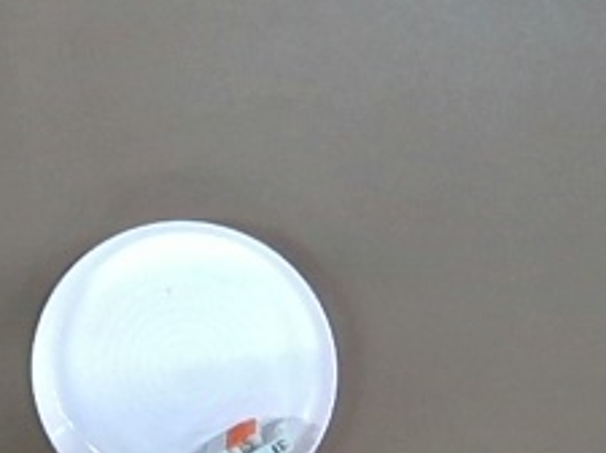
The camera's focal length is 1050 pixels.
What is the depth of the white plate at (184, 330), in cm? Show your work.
Real span ≈ 18.3 cm
Opposite edges: (33, 370), (335, 370)
Span in pixels = 335 − 33 = 302 px
Depth = focal length × real span ÷ span in pixels = 1050 × 18.3 ÷ 302 = 63.6 cm
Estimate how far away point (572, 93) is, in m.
0.609
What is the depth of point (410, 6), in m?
0.606
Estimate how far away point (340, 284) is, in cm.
63.1
